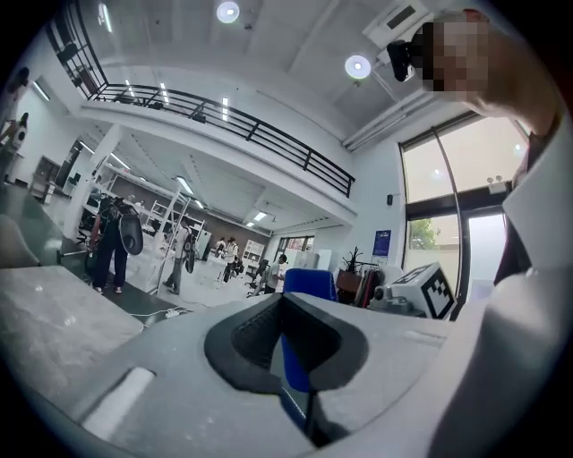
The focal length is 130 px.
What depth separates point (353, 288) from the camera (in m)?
1.772

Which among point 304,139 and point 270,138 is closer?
point 270,138

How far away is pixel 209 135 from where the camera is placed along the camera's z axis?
5.799 ft

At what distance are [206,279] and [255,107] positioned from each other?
5245 millimetres

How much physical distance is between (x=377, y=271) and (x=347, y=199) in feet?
5.213

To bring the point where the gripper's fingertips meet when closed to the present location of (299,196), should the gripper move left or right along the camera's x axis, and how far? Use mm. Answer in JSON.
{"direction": "right", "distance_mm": 261}

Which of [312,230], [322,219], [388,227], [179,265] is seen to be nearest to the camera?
[388,227]

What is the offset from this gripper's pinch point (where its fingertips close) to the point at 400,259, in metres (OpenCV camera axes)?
(1.887, 0.474, 1.670)

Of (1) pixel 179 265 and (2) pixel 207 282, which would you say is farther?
(2) pixel 207 282

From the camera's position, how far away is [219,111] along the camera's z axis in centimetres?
213.6

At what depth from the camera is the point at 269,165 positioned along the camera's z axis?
2.186 m

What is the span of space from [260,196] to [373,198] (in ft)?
8.474

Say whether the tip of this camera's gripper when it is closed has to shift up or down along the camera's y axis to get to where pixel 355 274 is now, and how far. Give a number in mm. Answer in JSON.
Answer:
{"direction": "down", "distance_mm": 666}

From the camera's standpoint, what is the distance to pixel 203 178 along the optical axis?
11.024ft

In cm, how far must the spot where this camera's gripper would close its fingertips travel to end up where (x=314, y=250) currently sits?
389.1

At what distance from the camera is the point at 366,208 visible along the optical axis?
8.591ft

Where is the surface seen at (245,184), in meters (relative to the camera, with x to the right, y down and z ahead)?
(-0.919, -1.026, 3.077)

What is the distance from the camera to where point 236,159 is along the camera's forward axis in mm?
1991

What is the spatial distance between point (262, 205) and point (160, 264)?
3058mm

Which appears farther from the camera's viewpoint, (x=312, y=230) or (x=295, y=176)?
(x=312, y=230)

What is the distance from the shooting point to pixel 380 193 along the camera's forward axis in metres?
2.384

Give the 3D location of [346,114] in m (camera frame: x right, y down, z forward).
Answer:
(1.759, -3.180, 2.953)

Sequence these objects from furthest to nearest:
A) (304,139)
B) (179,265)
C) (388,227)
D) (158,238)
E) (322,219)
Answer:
(322,219) → (304,139) → (179,265) → (388,227) → (158,238)

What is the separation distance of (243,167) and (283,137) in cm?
133.2

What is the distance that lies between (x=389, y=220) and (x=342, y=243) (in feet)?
3.701

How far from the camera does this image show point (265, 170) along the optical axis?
215.8 cm

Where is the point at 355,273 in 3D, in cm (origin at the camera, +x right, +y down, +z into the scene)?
(111.0, 71.1, 190.2)
